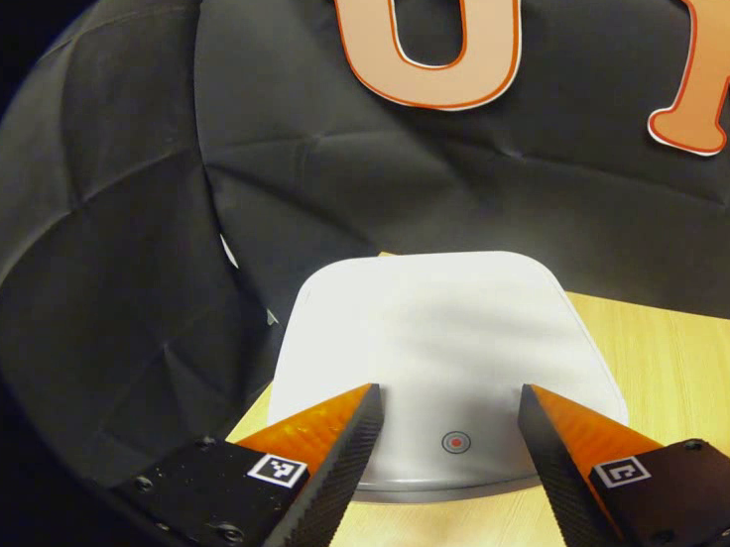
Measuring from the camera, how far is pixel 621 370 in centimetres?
42.3

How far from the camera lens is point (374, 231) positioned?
749mm

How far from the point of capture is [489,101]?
1.185ft

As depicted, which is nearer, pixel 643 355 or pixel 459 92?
pixel 459 92

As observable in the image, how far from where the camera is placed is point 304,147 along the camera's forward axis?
58.2 cm

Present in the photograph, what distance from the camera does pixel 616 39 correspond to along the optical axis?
19.0cm

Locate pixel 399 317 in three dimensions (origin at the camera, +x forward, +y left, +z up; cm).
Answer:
(24.8, -2.6, -4.0)

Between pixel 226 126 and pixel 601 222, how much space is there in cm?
77.8

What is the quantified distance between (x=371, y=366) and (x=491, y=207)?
1.455ft

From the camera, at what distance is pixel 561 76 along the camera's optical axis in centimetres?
28.3

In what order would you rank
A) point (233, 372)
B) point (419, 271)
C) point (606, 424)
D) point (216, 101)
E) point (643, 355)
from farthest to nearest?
1. point (233, 372)
2. point (216, 101)
3. point (643, 355)
4. point (419, 271)
5. point (606, 424)

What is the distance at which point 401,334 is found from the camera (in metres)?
0.234

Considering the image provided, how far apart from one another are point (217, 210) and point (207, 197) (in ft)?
0.169

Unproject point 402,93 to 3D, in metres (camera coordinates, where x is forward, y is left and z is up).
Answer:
(0.430, -0.042, 0.324)

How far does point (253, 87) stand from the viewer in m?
0.503

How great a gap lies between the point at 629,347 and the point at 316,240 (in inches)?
30.63

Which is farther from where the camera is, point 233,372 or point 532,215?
point 233,372

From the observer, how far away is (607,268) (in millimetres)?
496

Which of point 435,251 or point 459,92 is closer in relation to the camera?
point 459,92

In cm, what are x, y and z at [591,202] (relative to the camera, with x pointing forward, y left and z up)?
(40.8, -36.3, 13.1)

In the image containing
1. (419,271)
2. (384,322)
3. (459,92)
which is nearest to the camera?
(384,322)

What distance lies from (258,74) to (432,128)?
371 millimetres

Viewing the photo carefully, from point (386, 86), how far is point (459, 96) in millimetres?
128
